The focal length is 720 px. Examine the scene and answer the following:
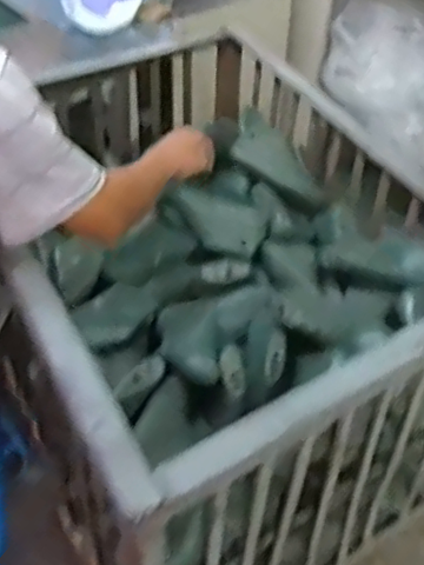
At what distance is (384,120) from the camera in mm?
1806

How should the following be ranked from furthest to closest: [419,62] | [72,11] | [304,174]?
[419,62] → [72,11] → [304,174]

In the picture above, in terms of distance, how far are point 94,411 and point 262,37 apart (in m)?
1.304

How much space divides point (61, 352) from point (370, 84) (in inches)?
51.00

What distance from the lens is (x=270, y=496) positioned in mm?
912

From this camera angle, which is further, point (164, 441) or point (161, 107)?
point (161, 107)

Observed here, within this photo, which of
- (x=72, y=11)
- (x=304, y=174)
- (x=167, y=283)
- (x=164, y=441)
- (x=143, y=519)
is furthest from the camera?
(x=72, y=11)

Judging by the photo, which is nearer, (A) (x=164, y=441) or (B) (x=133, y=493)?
(B) (x=133, y=493)

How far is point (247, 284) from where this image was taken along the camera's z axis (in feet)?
3.810

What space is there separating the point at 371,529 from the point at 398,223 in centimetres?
53.5

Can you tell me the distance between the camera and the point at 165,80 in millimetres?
1452

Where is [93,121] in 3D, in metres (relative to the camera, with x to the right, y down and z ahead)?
(-0.240, -0.327, 1.443)

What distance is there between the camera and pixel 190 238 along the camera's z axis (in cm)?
126.2

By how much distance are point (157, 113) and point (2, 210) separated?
2.419 ft

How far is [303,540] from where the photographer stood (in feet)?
3.696

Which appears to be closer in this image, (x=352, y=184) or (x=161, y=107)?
(x=352, y=184)

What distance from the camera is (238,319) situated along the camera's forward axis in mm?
1138

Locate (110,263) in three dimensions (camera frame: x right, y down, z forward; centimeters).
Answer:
(-17.2, -3.6, 123.6)

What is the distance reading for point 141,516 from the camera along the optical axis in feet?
2.397

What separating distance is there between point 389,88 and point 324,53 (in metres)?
0.230

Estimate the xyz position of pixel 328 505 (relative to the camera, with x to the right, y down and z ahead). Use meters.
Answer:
(0.169, 0.318, 1.078)

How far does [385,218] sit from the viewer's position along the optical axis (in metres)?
1.173

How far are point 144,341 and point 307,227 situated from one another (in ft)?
1.169
